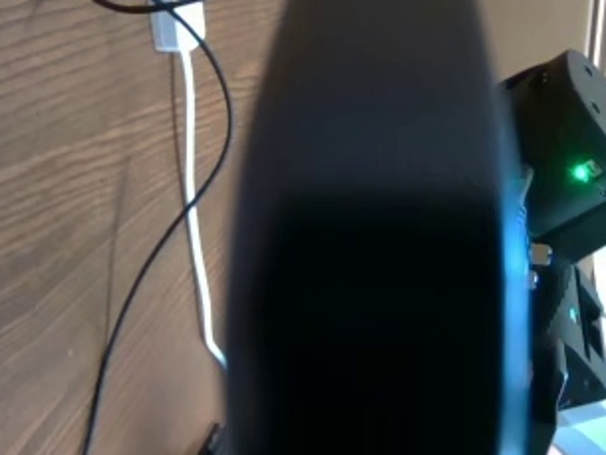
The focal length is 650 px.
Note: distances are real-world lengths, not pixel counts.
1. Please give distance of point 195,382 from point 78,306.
Approx. 23.1 centimetres.
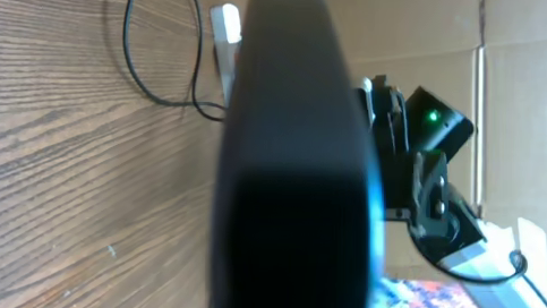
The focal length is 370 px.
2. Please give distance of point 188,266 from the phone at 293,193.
Approx. 45.4 centimetres.
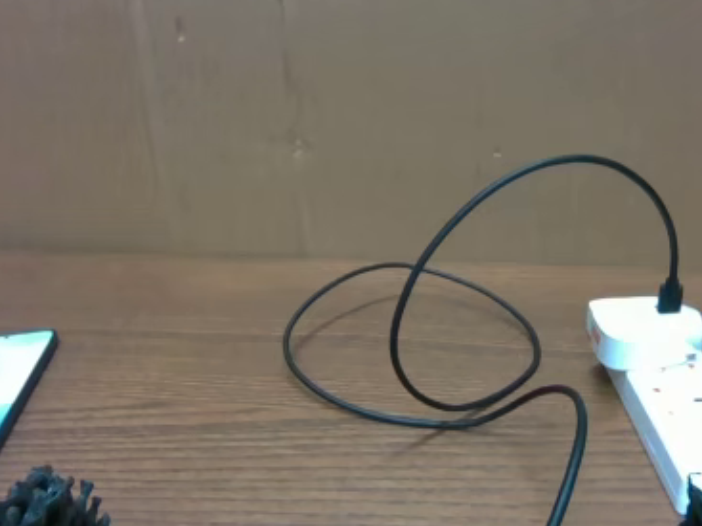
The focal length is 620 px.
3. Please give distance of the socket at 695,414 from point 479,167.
Approx. 31.1 centimetres.
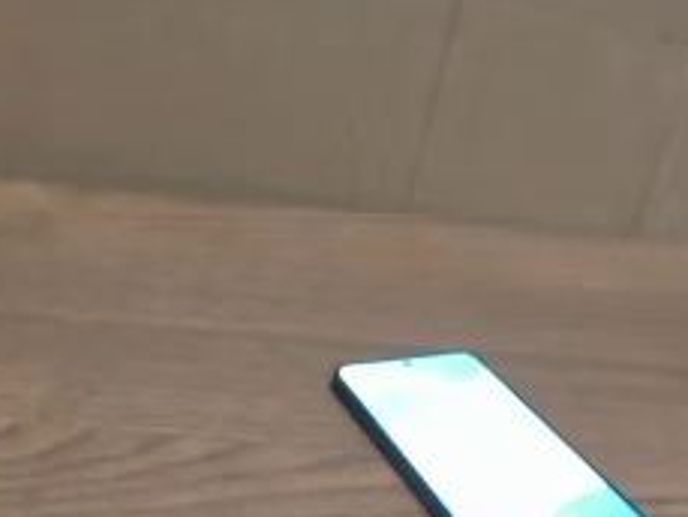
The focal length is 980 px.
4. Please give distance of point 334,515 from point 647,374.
Approx. 20.8 centimetres.
